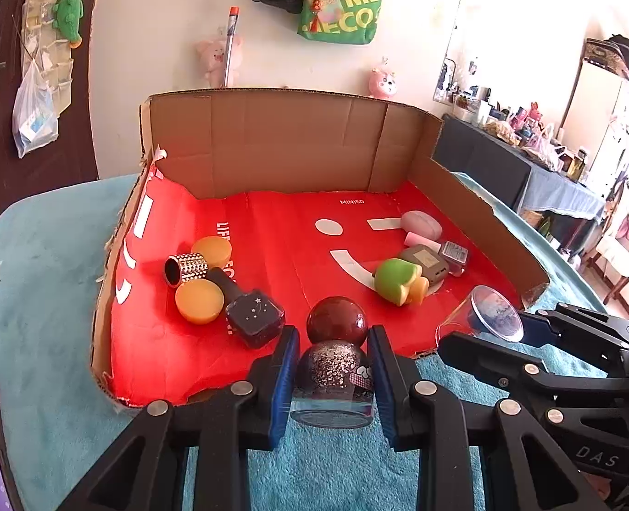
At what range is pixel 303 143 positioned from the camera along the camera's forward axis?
324 millimetres

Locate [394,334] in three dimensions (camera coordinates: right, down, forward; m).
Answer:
(0.065, 0.064, 0.218)

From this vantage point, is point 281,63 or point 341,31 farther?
point 281,63

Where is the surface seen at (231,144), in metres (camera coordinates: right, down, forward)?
(-0.096, -0.126, 0.297)

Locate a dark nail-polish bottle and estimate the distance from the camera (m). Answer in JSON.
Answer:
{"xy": [254, 318], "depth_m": 0.189}

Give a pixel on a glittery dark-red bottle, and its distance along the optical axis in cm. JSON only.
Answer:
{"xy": [334, 384], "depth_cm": 8.9}

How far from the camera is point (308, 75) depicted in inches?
43.20

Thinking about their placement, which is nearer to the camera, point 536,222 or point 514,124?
point 514,124

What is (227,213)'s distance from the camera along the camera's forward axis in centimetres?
31.3

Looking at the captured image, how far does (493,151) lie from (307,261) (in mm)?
1206

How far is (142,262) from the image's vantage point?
0.655ft

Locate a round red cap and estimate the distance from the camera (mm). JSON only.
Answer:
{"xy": [337, 320], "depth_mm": 110}

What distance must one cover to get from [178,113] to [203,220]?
0.123m

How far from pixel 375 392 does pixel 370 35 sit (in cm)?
128.0

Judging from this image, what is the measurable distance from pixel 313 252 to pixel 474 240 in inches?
7.52

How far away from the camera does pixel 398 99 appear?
4.111 feet

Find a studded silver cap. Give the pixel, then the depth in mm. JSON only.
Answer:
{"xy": [187, 267], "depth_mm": 203}

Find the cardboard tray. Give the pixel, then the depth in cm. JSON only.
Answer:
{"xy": [288, 130], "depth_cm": 30.6}

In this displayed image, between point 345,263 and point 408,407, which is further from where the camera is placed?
point 345,263

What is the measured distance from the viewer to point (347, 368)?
0.093m

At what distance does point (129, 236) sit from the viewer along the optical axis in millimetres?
192

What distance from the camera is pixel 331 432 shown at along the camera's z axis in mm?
155

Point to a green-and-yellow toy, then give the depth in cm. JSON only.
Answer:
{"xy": [398, 282], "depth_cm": 22.6}
